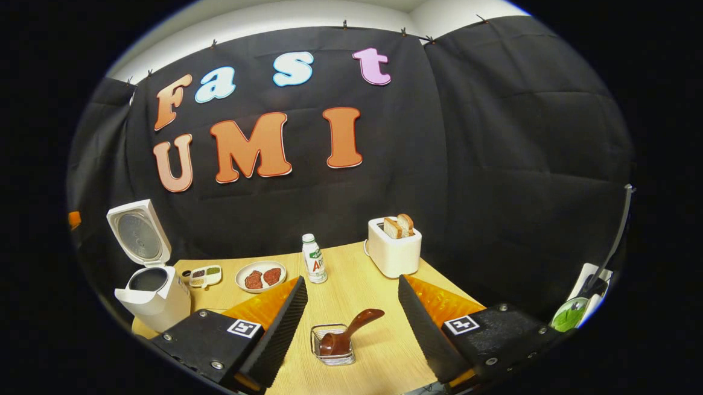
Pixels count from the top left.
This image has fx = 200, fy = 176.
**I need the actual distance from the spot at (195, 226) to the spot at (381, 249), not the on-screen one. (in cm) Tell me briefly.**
Looks like 90.4 cm.

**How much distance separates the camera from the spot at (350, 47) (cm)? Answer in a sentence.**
I'd say 72.5 cm.

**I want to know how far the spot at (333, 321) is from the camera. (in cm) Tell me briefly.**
Close to 39.3 cm.

